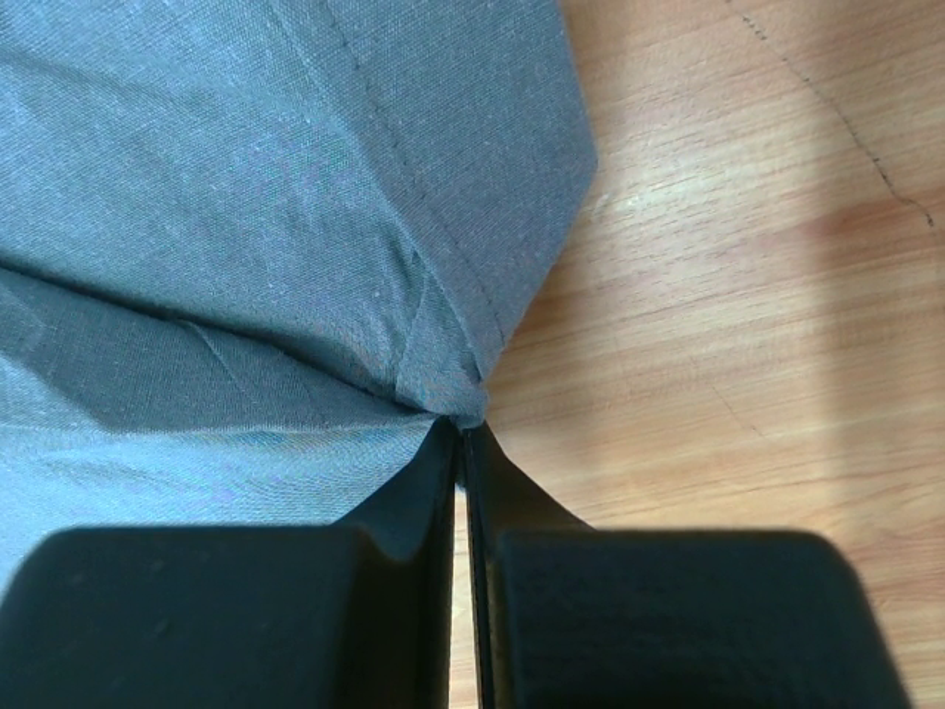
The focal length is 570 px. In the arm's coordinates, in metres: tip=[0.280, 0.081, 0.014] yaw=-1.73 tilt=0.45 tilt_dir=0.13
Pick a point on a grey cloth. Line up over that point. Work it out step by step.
Grey cloth: at (287, 214)
Spot straight below the gripper: (461, 430)
Offset right in the picture ≈ -0.038 m
Offset up in the picture ≈ 0.055 m
Picture right, in the arm's axes = (cos(yaw), sin(yaw)) = (cos(-1.73), sin(-1.73)) = (-0.159, -0.987)
Picture up, in the arm's axes = (-sin(yaw), cos(yaw)) = (0.987, -0.159)
Move = offset right × picture right + offset up × picture up = -0.038 × (-0.159, -0.987) + 0.055 × (0.987, -0.159) = (0.060, 0.029) m
Goal = tip + move = (0.280, 0.081) + (0.060, 0.029) = (0.340, 0.110) m
Length of the move = √(0.060² + 0.029²) = 0.067 m
Lined up to begin with (within 0.02 m)? 0.067 ≥ 0.02, so no
